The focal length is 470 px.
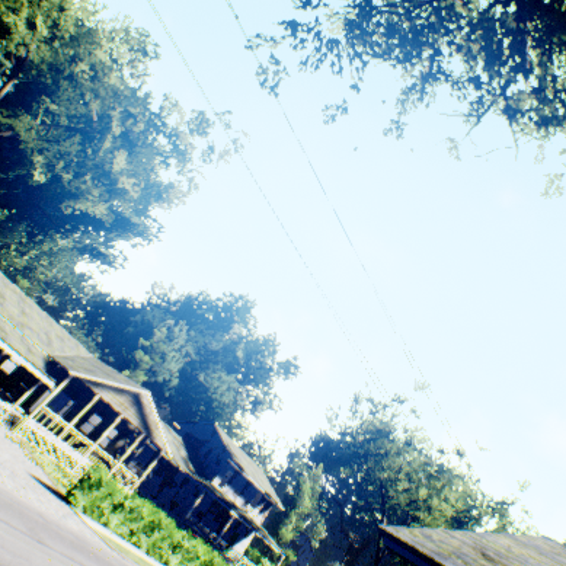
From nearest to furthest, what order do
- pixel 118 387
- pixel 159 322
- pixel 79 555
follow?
pixel 79 555 → pixel 118 387 → pixel 159 322

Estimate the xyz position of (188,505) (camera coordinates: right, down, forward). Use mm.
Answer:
(-9039, 21849, 50548)

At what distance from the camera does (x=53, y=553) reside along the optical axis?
53.2ft

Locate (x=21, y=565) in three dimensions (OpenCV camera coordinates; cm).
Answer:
(-653, 704, 1346)

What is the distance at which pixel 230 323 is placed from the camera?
77354 mm

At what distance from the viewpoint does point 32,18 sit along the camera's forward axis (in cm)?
2225

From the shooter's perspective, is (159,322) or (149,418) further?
(159,322)

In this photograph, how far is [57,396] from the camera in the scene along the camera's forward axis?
36.9 meters

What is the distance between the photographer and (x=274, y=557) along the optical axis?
78.1m

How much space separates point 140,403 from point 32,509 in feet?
59.3

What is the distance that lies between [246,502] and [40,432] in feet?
97.4

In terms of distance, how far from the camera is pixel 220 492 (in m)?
50.6

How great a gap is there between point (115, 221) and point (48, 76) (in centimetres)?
3595

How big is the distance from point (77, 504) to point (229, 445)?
32065mm

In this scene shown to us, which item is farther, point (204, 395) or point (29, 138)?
point (204, 395)

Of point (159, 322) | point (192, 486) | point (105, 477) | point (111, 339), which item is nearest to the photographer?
point (105, 477)

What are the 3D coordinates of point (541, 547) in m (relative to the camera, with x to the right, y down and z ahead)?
(4.25, 4.25, 7.67)

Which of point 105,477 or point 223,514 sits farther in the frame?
point 223,514

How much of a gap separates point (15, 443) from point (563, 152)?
101 feet

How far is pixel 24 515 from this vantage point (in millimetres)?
17533

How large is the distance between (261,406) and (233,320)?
45.6 feet

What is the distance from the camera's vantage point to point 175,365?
67622mm

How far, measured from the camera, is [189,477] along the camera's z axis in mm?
47135
